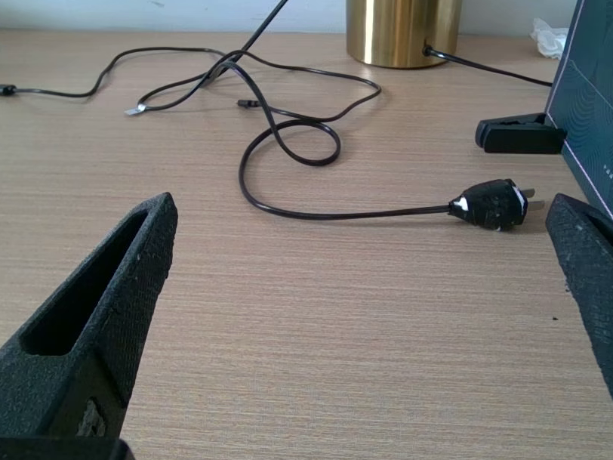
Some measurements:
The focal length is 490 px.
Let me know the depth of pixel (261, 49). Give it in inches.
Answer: 21.4 in
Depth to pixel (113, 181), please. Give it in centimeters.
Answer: 34.8 cm
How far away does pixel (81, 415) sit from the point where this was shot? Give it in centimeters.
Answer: 7.2 cm
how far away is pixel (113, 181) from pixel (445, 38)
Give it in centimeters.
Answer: 34.0 cm
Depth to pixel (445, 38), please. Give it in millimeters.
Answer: 475 mm
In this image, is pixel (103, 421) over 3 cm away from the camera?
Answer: Yes
